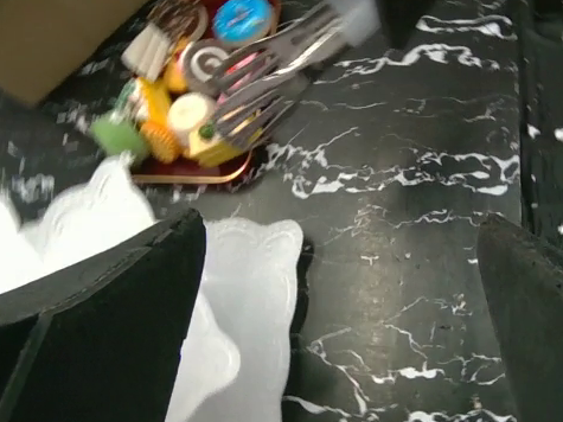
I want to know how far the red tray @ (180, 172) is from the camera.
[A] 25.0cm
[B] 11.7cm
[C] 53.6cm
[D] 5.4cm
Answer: [C] 53.6cm
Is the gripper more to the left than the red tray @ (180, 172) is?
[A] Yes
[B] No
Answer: [B] No
